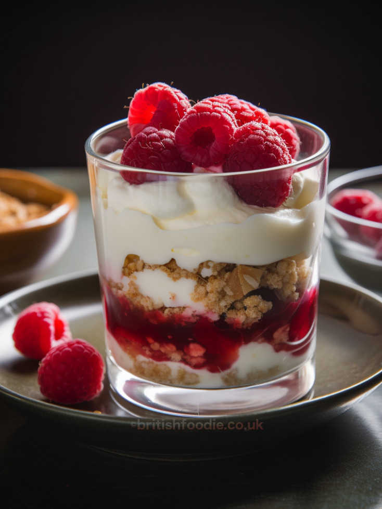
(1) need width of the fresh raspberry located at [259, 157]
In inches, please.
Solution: 0.9
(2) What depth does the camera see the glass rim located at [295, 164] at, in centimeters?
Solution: 30.1
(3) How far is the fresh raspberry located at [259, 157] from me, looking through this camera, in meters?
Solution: 0.299
